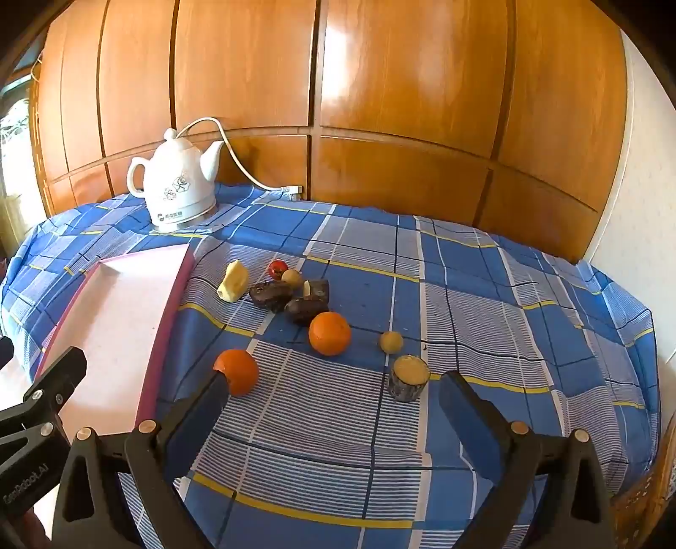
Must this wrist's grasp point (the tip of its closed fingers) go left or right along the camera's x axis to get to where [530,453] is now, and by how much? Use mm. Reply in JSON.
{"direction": "right", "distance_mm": 55}

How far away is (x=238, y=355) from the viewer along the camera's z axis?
200 mm

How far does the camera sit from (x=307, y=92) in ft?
1.320

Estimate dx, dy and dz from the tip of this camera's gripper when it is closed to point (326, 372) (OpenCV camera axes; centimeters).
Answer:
(-0.6, 3.5, 10.4)

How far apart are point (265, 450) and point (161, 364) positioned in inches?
5.02

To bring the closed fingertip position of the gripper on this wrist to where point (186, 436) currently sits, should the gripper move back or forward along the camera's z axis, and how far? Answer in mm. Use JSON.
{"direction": "back", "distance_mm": 63}

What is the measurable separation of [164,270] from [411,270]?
0.362m

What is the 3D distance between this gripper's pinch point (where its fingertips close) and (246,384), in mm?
101

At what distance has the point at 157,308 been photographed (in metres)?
0.267

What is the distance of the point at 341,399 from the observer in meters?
0.213

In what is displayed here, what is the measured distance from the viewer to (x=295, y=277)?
1.005 ft

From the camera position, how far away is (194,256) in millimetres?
345

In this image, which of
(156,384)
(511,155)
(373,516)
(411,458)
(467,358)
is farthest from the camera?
(511,155)

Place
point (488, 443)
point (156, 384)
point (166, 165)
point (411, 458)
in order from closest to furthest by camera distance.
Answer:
point (488, 443) < point (411, 458) < point (156, 384) < point (166, 165)

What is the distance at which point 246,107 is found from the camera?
0.436 m

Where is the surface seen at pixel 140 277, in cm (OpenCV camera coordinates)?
(-28.5, -2.7, 31.0)

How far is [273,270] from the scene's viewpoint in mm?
317

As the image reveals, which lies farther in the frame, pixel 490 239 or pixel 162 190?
pixel 490 239

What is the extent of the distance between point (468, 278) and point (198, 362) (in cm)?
37.8

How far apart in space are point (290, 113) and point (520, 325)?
564mm

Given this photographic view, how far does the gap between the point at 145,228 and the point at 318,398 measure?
1.641 feet

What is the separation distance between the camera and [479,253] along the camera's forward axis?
426 mm

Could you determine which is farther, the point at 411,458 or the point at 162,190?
the point at 162,190

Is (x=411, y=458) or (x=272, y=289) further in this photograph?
(x=272, y=289)

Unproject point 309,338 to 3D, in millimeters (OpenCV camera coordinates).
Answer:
(-21, 41, 240)

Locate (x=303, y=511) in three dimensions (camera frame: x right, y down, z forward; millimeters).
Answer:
(-20, 151, 134)

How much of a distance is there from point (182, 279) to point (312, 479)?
0.869ft
